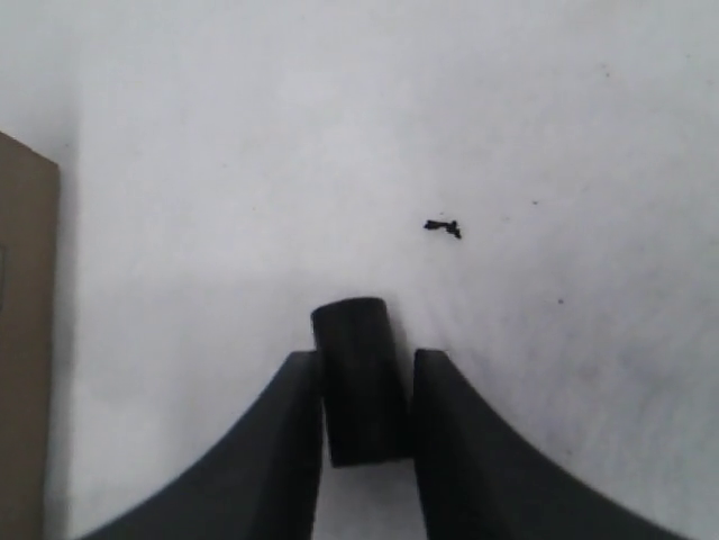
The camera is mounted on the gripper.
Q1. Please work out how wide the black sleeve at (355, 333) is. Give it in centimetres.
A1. 1.6 centimetres

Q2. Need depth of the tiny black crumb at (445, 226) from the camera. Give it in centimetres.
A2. About 13.2 centimetres from the camera.

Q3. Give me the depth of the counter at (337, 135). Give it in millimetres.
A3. The depth is 149 millimetres.

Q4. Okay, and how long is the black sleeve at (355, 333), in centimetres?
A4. around 3.1 centimetres

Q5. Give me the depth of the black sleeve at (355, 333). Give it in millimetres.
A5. The camera is 109 millimetres from the black sleeve at (355, 333).

